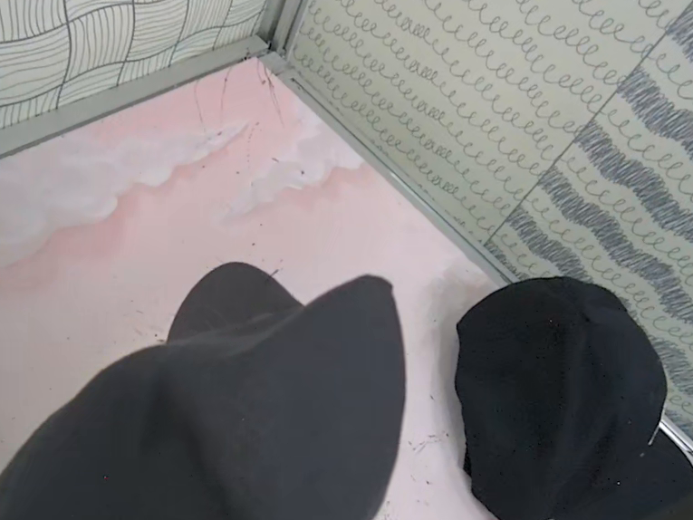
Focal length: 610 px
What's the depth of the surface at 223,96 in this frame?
About 616 millimetres.

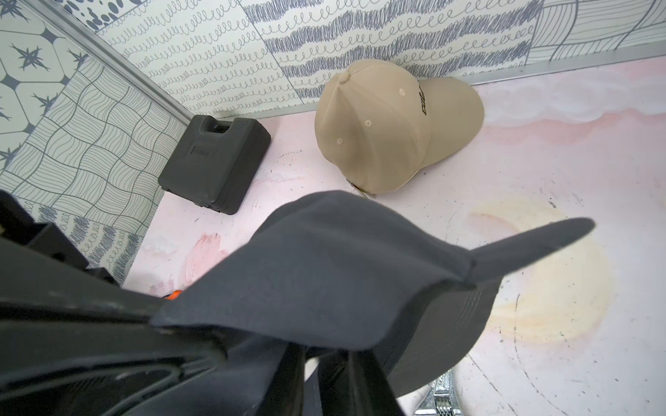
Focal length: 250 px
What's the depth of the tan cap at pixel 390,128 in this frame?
About 318 millimetres.

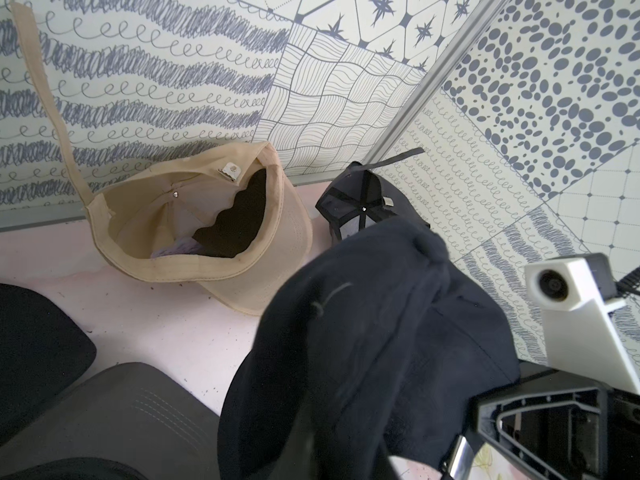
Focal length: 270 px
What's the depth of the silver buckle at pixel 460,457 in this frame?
About 144 millimetres.

